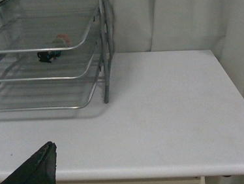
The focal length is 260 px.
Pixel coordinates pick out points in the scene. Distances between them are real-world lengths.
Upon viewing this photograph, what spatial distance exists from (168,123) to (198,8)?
378 millimetres

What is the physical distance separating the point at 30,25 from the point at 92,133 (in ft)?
1.267

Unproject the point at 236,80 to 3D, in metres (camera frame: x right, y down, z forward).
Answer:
(0.339, -0.033, 0.756)

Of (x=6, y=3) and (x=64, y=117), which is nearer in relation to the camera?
(x=64, y=117)

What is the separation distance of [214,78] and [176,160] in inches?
12.18

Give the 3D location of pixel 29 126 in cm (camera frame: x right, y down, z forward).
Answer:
(-19.0, 6.9, 54.0)

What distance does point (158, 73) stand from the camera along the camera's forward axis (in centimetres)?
69.8

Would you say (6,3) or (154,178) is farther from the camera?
(6,3)

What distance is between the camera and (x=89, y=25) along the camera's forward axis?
0.493 m

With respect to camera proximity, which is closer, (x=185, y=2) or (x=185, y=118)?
(x=185, y=118)

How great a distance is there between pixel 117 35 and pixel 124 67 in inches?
4.49

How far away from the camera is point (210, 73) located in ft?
2.258

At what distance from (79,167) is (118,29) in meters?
0.456

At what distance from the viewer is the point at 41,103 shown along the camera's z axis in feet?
1.988

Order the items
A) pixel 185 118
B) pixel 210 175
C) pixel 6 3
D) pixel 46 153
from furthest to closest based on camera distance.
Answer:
pixel 6 3 → pixel 185 118 → pixel 210 175 → pixel 46 153

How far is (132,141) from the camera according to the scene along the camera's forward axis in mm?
487

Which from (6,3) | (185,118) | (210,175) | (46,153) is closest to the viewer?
(46,153)

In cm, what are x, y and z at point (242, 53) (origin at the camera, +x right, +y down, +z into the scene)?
(33.9, -10.8, 71.0)

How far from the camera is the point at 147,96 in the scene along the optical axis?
606 mm

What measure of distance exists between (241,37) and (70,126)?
51.0cm

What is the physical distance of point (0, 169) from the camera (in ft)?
1.462

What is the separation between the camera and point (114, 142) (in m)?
0.486

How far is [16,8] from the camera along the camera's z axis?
0.725 metres
